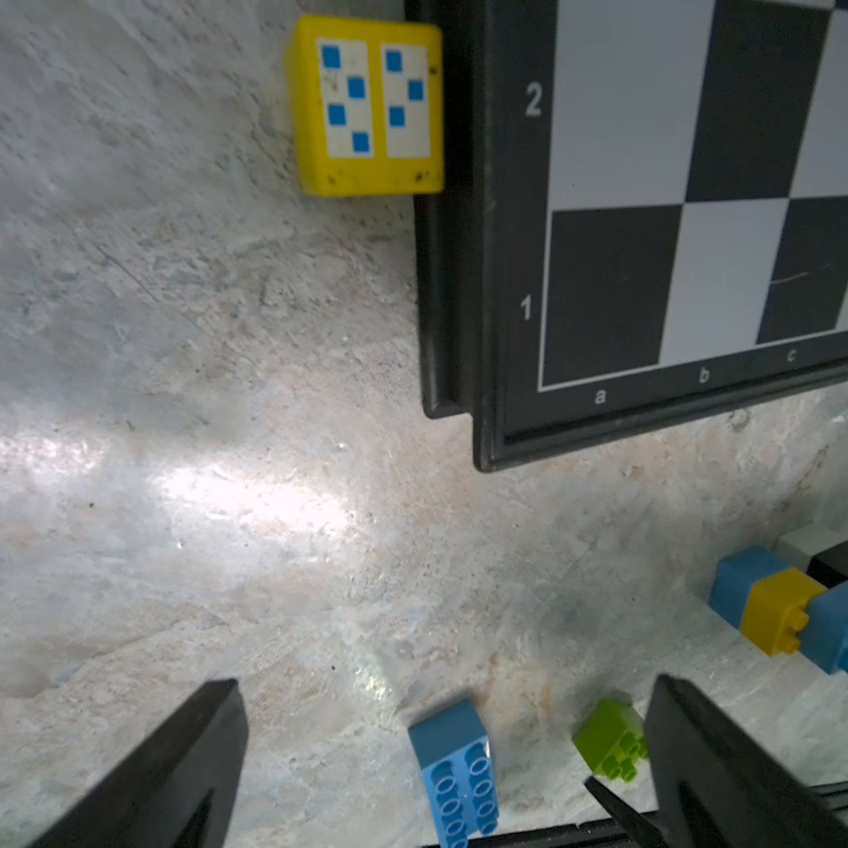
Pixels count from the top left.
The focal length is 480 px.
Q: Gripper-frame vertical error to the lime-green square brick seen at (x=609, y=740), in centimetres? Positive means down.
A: +16.8
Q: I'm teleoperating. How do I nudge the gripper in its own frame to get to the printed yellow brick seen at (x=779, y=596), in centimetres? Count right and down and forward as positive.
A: [+17.3, +9.2, +11.9]
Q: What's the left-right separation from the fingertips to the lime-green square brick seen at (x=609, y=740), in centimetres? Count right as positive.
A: +9.1
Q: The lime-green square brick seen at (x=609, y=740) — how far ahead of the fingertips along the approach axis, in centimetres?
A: 9.7
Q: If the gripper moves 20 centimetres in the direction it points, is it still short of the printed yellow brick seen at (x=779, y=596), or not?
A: no
